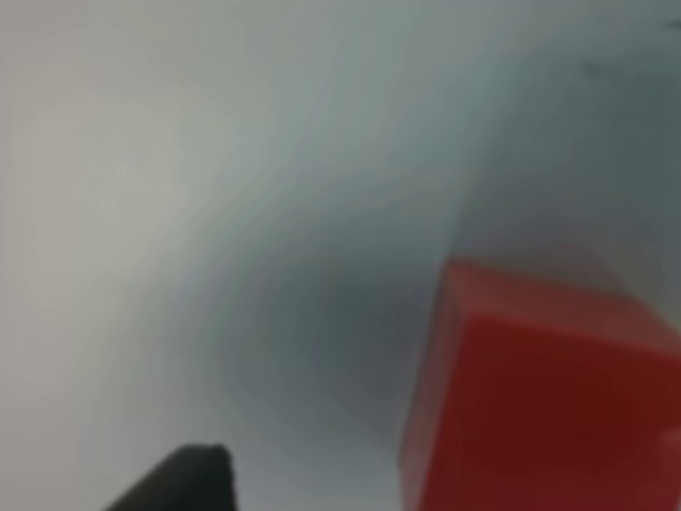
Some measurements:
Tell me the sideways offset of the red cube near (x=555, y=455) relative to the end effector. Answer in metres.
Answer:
0.010 meters to the right
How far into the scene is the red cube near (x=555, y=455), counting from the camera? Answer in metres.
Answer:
0.144 meters
